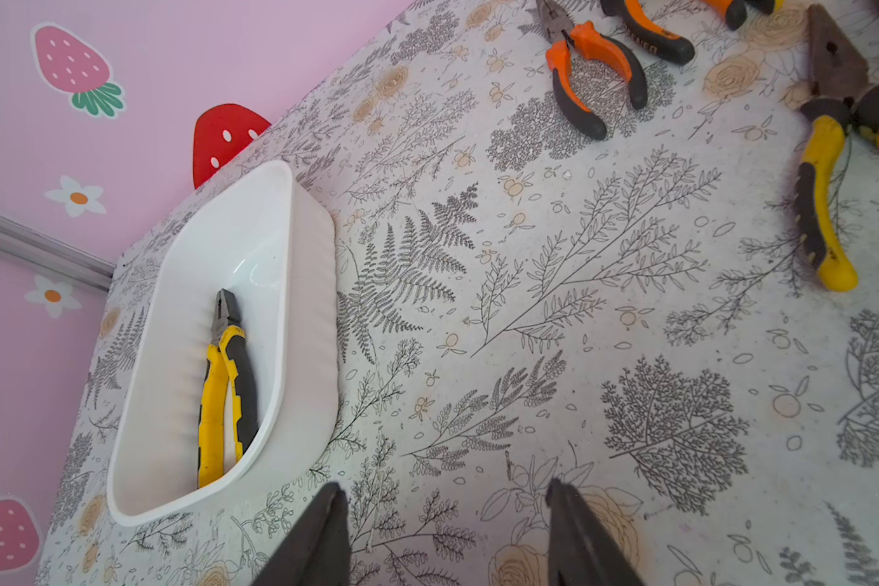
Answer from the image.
Which direction and how far sideways to align the fingertips with the yellow-handled pliers at (229, 370)?
(A) 0.18 m to the right
(B) 0.18 m to the left
B

Measured only along the gripper's pointing direction, how far away from the fingertips is the white storage box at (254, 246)?
(A) 0.31 m
(B) 0.20 m
(C) 0.08 m
(D) 0.13 m
A

What forward advance puts the fingertips level with the yellow-handled pliers at (229, 370)?
(A) 0.07 m
(B) 0.12 m
(C) 0.20 m
C

